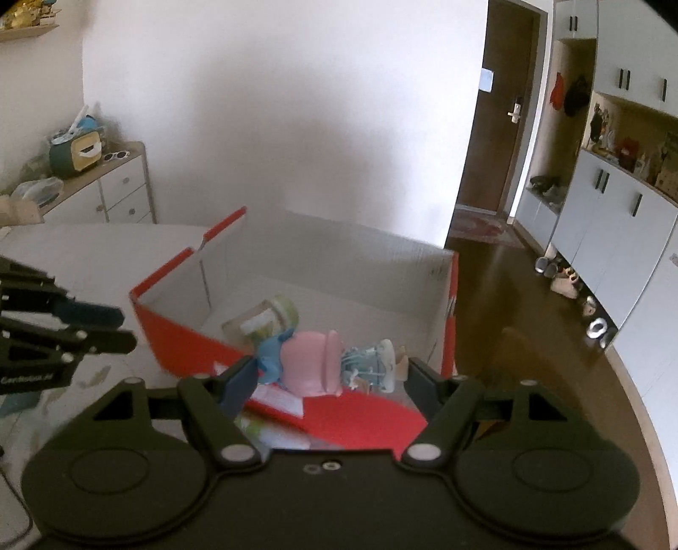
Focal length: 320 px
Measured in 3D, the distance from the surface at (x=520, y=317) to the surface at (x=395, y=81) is 1361 mm.
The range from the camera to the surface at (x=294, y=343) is 143 mm.
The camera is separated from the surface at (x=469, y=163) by 2360 mm.
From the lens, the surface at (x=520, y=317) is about 1527 mm away.
